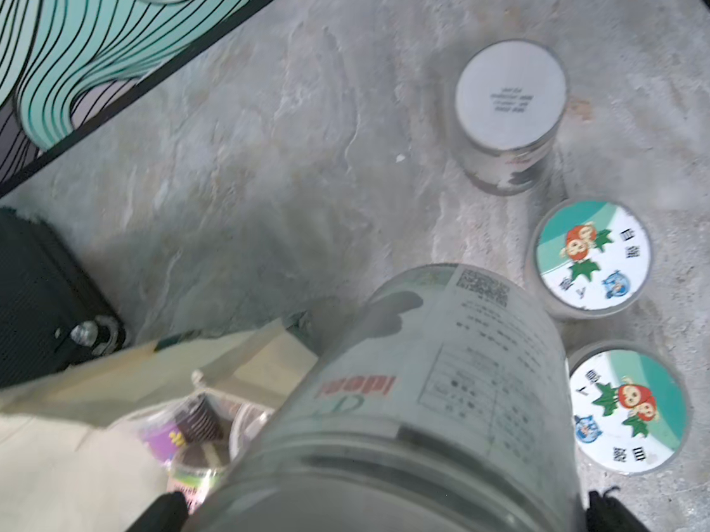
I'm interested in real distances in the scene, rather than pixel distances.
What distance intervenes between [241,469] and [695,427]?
40.3 centimetres

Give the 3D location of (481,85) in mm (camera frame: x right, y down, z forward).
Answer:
(103, -134, 337)

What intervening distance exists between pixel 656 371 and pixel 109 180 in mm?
598

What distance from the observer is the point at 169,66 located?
0.573m

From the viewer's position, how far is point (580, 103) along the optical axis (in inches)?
16.01

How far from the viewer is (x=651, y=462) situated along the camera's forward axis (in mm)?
259

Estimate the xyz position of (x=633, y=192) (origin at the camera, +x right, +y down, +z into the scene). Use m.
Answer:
(0.259, -0.063, 0.375)

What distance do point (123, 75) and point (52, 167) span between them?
5.60 inches

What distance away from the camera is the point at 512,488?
0.220ft

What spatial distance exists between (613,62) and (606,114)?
2.12 inches

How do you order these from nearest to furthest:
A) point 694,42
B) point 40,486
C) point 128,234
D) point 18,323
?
point 40,486, point 694,42, point 18,323, point 128,234

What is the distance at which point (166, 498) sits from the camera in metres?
0.084

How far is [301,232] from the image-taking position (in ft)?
1.540

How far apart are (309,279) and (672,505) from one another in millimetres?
374

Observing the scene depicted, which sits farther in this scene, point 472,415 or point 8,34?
point 8,34

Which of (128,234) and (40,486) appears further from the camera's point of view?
(128,234)

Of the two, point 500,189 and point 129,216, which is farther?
point 129,216

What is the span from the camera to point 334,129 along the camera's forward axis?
1.591 feet

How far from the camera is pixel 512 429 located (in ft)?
0.253

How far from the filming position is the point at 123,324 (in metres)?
0.501

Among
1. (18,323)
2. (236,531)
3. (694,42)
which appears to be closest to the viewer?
(236,531)

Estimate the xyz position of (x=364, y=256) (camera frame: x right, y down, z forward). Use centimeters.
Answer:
(1.3, -0.8, 44.2)

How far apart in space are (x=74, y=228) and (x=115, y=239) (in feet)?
0.206
